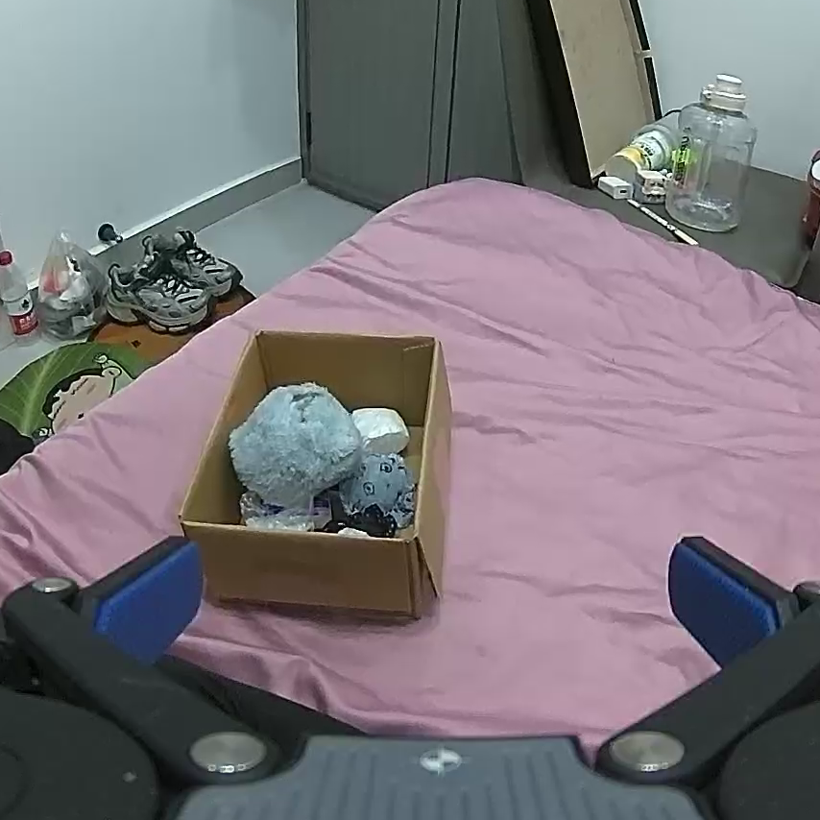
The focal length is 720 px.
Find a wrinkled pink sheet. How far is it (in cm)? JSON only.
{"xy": [639, 393], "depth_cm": 66.4}
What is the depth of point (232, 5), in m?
1.54
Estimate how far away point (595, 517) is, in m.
0.55
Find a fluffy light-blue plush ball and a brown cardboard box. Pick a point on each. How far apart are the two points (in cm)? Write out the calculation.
Fluffy light-blue plush ball: pixel (299, 445), depth ≈ 47.3 cm
Brown cardboard box: pixel (373, 371), depth ≈ 58.6 cm
Difference in the image plane ≈ 6.5 cm
Depth difference = 58.6 - 47.3 = 11.3 cm
Total distance = √(difference in the image plane² + depth difference²) = √(6.5² + 11.3²) = 13.0 cm
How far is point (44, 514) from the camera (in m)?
0.52
